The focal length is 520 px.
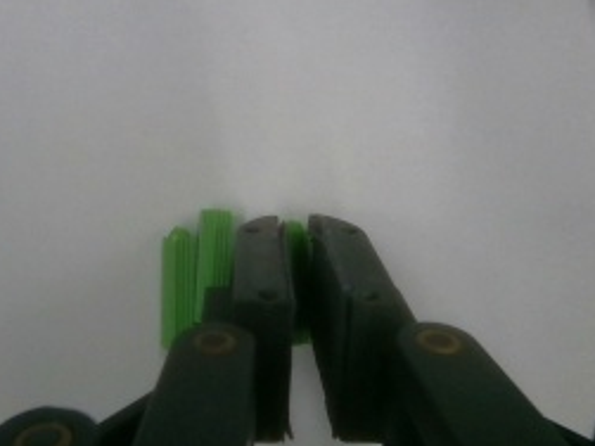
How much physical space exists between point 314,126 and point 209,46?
0.095 feet

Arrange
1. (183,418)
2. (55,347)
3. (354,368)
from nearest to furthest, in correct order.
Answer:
(183,418) → (354,368) → (55,347)

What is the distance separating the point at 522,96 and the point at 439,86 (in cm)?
1.8

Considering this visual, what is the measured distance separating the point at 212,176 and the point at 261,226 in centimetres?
2.5

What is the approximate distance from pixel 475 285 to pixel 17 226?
0.327ft

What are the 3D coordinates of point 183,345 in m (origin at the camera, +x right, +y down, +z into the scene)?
(-0.014, 0.015, 0.064)

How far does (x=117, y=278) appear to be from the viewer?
0.356ft

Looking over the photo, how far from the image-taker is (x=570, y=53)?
115 mm

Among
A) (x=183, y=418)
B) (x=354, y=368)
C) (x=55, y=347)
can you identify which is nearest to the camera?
(x=183, y=418)

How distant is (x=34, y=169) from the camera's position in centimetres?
10.8

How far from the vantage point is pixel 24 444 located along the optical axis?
0.165 feet

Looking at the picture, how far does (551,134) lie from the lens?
0.114 metres

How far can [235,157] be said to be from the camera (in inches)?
4.36

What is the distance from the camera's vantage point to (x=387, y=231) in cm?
11.2

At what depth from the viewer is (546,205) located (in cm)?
11.4

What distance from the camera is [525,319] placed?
113 mm

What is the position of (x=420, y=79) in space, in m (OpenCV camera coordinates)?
(0.026, -0.031, 0.113)

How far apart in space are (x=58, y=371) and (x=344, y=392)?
68mm

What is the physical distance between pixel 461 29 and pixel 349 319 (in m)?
0.075

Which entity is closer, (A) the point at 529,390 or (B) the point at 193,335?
(B) the point at 193,335

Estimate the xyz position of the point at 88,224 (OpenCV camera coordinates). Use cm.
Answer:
(-4.6, 0.0, 10.9)
